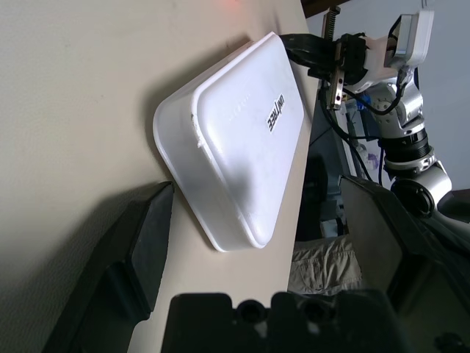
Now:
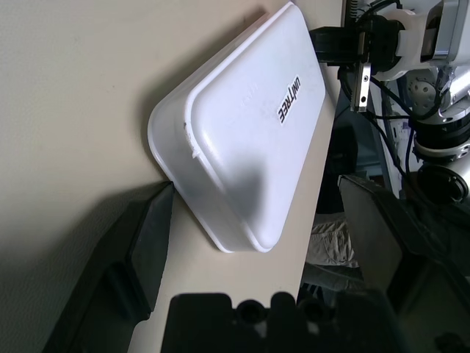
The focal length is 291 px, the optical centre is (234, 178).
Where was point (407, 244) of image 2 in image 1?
on the gripper
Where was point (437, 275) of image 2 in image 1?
on the gripper
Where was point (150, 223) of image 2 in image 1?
on the gripper
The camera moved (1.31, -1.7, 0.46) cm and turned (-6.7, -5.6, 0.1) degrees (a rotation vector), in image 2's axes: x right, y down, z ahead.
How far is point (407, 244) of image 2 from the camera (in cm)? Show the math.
Same point in image 1: it moves with the camera, so can't triangulate
Depth ~ 7.7 cm
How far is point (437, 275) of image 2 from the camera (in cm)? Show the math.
Same point in image 1: it moves with the camera, so can't triangulate
Depth ~ 7.0 cm
